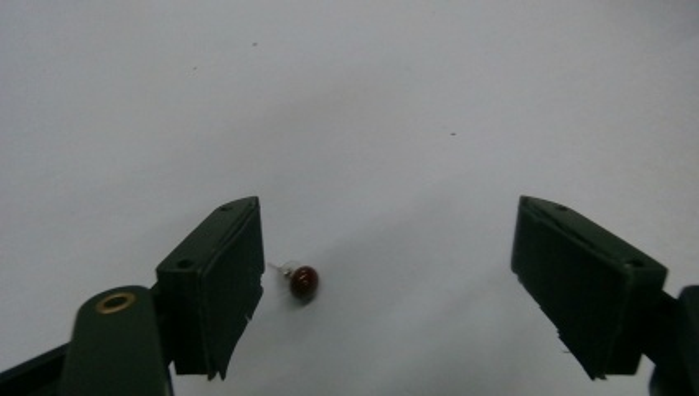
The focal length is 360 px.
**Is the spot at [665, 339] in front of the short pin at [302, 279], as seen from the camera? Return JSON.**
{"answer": true}

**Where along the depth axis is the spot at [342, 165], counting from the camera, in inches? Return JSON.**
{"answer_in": 6.1}

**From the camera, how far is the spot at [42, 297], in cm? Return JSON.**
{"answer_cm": 12.7}

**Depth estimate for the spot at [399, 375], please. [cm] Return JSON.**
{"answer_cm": 11.7}

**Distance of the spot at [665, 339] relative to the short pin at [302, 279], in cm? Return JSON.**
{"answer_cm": 9.8}

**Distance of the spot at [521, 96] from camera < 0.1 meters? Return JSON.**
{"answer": false}

